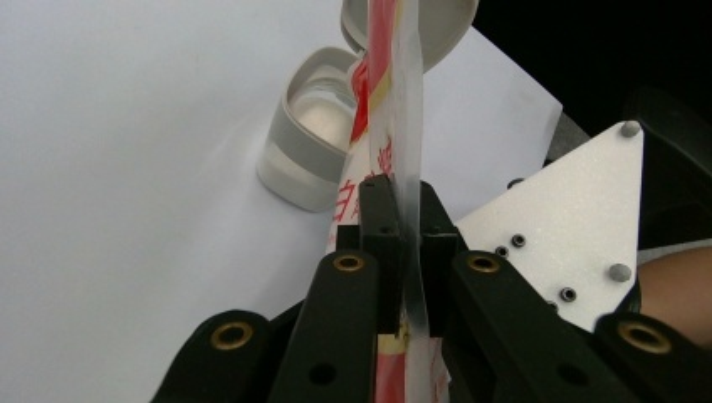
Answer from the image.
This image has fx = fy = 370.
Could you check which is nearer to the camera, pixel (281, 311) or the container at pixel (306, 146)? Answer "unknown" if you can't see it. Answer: the container at pixel (306, 146)
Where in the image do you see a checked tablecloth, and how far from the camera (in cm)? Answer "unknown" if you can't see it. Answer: unknown
